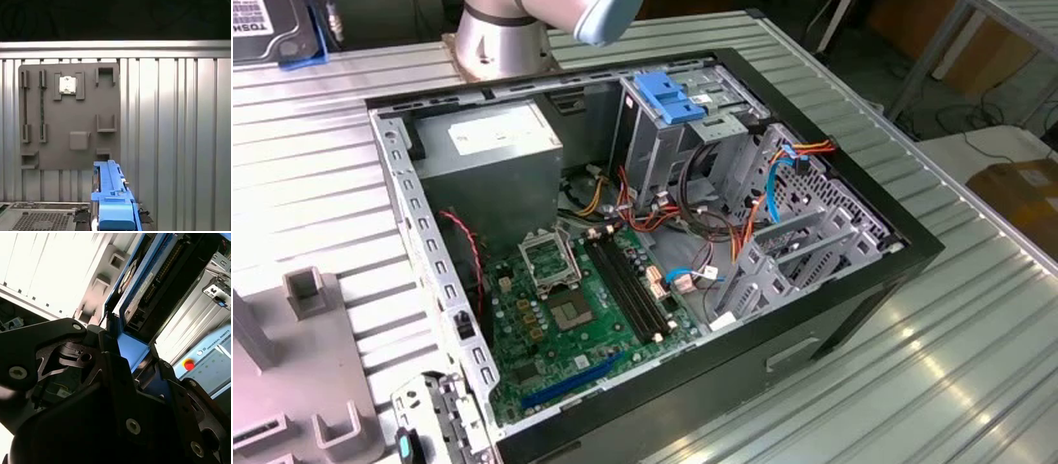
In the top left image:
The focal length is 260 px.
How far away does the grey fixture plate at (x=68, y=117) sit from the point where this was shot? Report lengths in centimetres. 53.9 centimetres, roughly.
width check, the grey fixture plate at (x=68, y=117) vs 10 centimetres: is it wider Yes.
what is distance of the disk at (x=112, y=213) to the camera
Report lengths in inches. The disk at (x=112, y=213) sits about 4.8 inches away.
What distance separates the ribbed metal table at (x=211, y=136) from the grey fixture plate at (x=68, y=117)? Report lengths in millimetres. Estimated: 298 millimetres.
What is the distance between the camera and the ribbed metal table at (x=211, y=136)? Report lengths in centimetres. It's 53.9 centimetres away.
